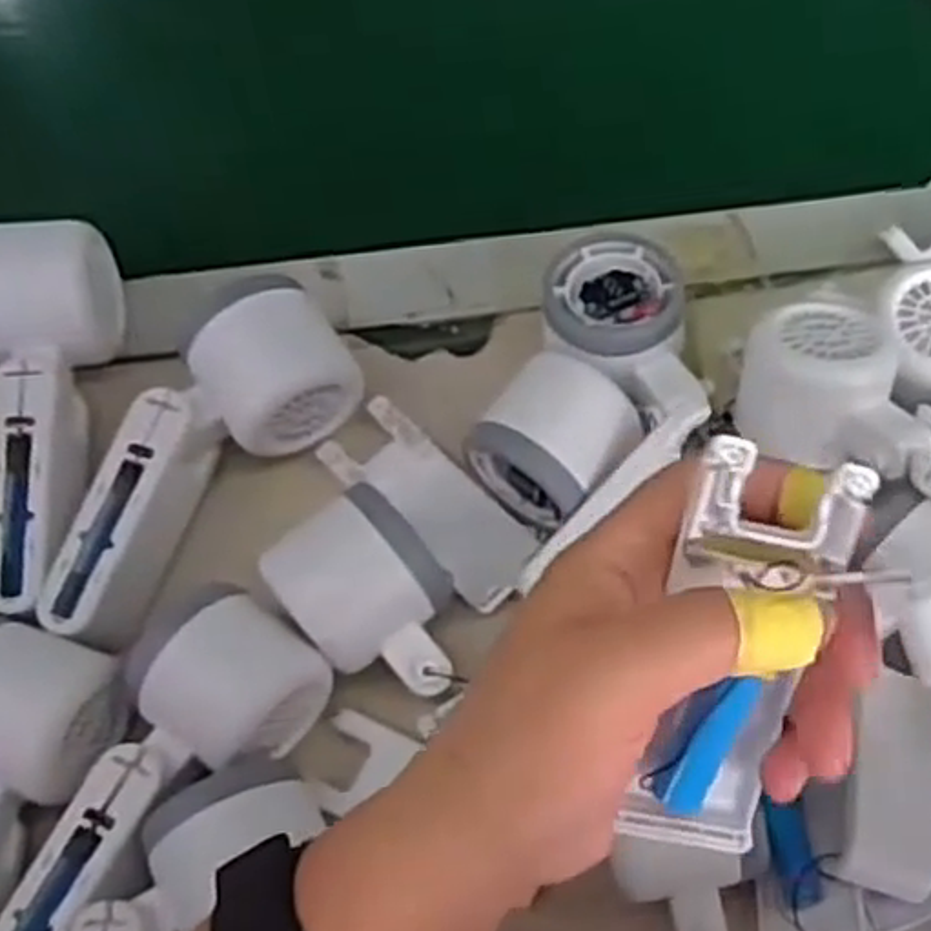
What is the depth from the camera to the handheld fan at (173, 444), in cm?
48.2
